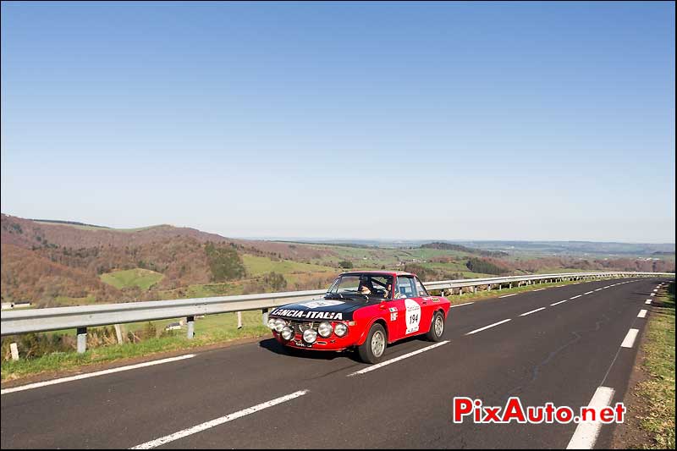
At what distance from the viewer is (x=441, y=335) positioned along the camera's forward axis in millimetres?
10750

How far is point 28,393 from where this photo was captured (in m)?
5.70

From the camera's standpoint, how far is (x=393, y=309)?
877 centimetres

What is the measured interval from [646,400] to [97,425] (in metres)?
7.14

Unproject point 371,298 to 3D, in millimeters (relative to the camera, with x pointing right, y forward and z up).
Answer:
(674, 9078, -1468)

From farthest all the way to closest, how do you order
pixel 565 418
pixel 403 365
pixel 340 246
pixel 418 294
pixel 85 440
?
pixel 340 246 → pixel 418 294 → pixel 403 365 → pixel 565 418 → pixel 85 440

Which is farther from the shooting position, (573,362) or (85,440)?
(573,362)

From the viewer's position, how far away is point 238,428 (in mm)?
4754

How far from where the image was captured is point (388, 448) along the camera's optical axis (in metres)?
4.40

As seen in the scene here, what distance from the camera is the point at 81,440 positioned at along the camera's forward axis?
435cm

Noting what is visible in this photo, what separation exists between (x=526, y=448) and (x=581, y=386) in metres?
2.96

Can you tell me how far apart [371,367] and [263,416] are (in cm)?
290

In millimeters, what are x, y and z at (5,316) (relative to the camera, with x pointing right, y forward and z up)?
(-4665, 6305, -1280)

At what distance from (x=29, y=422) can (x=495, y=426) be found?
5.09 m

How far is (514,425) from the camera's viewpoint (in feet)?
17.3

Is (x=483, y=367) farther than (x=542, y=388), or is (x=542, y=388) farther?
(x=483, y=367)

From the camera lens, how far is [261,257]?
3294 centimetres

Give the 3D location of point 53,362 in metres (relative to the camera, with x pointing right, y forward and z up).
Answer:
(-4.56, 7.21, -2.20)

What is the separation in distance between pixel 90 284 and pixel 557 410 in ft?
25.3

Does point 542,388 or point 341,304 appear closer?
point 542,388

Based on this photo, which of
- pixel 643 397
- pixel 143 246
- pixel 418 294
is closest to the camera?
pixel 643 397

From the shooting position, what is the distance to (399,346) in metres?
9.73

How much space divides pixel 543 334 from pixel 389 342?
5670mm
